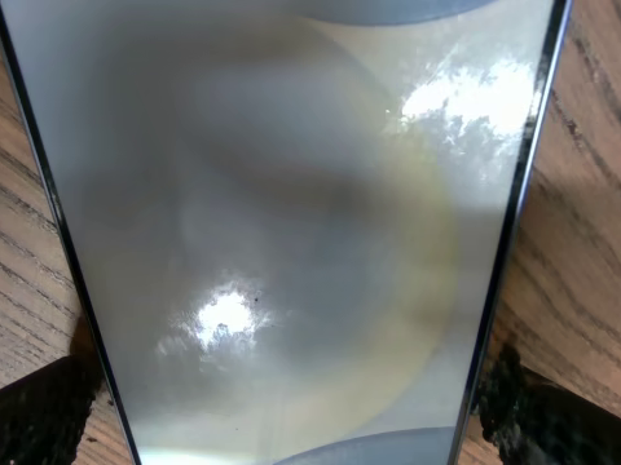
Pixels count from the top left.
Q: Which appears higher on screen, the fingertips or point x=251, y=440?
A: The fingertips
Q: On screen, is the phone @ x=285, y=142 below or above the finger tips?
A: Above
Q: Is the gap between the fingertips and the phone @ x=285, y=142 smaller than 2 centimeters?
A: No
